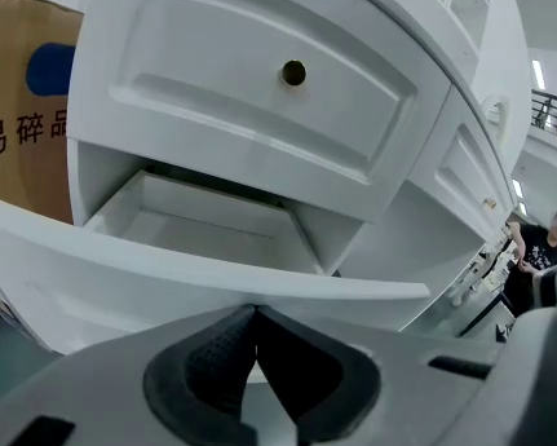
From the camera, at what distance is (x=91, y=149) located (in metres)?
0.151

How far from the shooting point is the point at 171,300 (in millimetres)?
102

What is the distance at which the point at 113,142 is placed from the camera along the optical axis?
0.131m

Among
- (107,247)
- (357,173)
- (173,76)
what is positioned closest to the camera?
(107,247)

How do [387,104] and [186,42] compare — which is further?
[387,104]

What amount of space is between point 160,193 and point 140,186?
4.5 cm

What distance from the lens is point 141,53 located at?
10.0 cm

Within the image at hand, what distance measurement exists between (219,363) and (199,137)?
0.541 ft

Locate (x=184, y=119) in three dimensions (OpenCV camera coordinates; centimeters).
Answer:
(-7.8, -8.8, 14.0)

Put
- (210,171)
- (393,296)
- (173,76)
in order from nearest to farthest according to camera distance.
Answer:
(173,76) → (393,296) → (210,171)

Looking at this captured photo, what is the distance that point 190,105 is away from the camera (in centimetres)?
13.7

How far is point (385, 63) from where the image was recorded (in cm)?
14.9

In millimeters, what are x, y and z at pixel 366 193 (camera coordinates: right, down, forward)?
(107, -35, 230)

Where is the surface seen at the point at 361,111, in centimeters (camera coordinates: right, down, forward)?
(8.5, -10.8, 17.3)

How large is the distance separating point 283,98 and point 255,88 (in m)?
0.026

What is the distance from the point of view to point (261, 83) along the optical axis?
0.140m

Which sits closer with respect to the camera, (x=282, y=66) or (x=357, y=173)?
(x=282, y=66)

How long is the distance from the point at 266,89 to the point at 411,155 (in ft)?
0.628

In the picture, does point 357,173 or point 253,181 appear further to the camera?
point 357,173

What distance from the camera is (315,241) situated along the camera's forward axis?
14.47 inches

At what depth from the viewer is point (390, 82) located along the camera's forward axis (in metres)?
0.162

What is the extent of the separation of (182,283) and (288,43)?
0.195 metres

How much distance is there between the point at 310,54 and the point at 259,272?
17.8 cm
